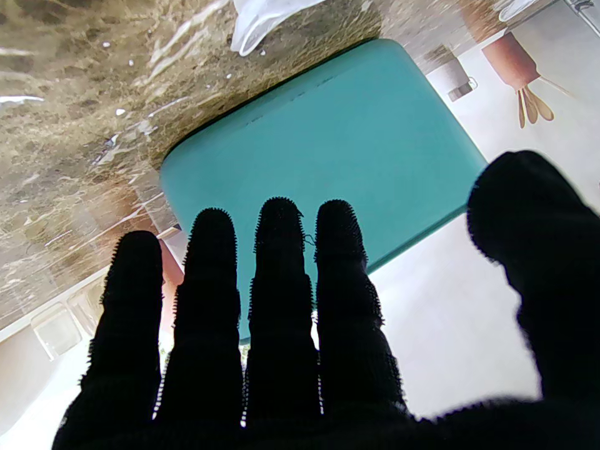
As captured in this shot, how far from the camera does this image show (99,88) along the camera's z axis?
5.66 inches

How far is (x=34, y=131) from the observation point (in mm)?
144

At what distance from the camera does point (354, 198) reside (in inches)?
9.62

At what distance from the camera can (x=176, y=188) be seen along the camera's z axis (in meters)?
0.245

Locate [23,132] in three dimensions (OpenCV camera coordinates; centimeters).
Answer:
(-12.0, -4.0, 14.1)

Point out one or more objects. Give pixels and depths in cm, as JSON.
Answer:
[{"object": "container", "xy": [332, 124], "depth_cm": 25.1}]

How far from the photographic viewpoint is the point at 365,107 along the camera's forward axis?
10.13 inches

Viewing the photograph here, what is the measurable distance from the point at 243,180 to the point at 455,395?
23.37 inches

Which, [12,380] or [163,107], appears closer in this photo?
[163,107]

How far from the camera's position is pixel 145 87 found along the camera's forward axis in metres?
0.163

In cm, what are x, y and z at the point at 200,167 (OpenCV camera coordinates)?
(-7.0, -4.0, 23.6)

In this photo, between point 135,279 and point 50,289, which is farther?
point 50,289

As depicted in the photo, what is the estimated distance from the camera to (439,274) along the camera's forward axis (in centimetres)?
63.3

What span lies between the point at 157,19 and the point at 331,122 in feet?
0.473

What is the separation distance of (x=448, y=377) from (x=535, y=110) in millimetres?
523

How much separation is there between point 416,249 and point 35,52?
0.615m

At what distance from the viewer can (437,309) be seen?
627mm

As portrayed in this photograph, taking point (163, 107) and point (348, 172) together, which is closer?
point (163, 107)
